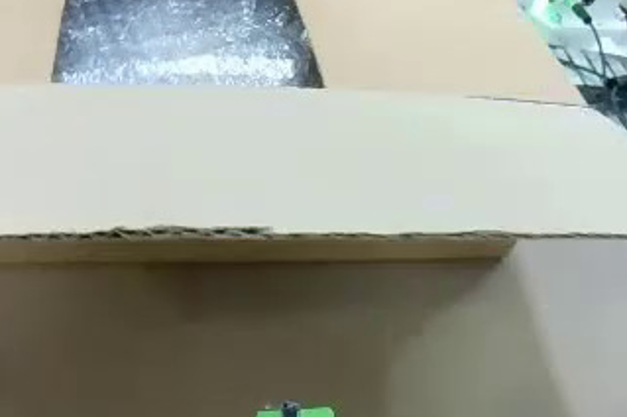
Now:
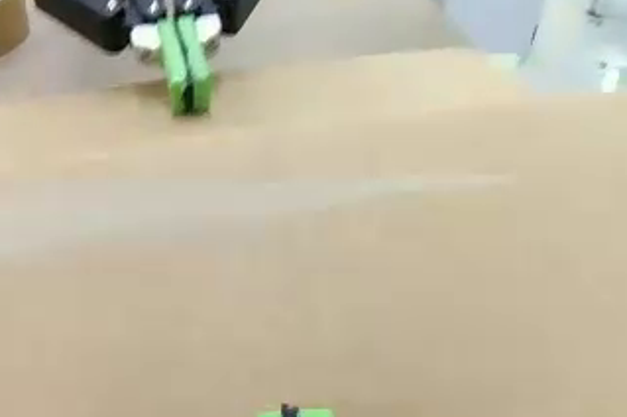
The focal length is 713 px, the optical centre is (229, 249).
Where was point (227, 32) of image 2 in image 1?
out of view
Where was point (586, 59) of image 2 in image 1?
out of view
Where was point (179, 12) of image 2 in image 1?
out of view
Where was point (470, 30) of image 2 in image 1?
out of view
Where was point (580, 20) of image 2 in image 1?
out of view
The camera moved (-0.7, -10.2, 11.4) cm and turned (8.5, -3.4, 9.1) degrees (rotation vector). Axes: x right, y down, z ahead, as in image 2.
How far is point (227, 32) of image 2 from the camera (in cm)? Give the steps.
Same point in image 1: out of view, so can't triangulate
Depth ≈ 32.0 cm
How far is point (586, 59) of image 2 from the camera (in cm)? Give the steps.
Same point in image 1: out of view, so can't triangulate
Depth ≈ 65.8 cm
